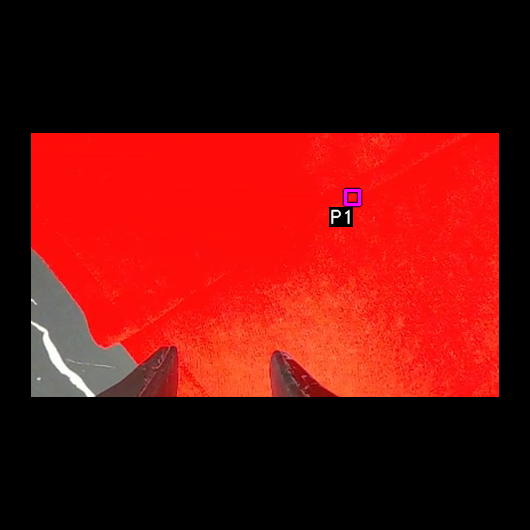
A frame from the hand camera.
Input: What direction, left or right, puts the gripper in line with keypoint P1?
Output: The lateral correction needed for keypoint P1 is to the right.
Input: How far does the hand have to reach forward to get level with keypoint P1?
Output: The approach depth from the fingertips to keypoint P1 is about 4.9 cm.
